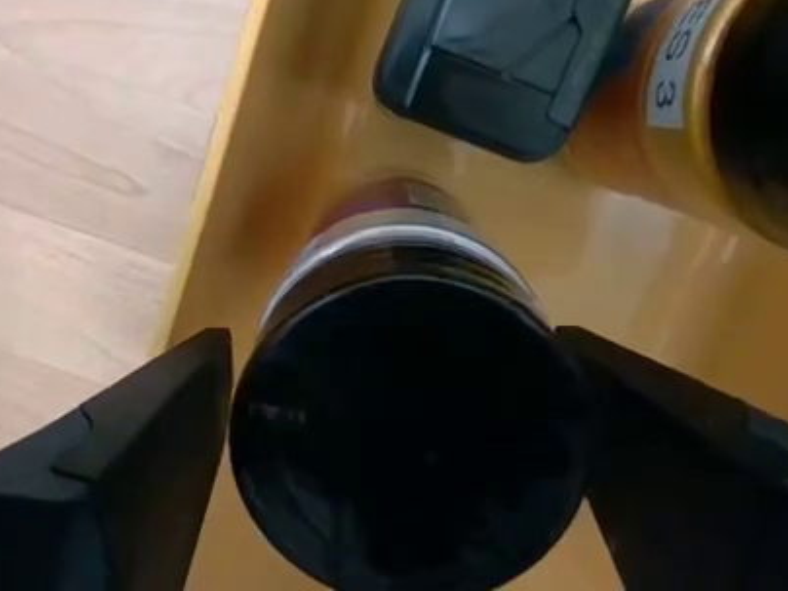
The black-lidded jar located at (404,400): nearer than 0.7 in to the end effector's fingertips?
Nope.
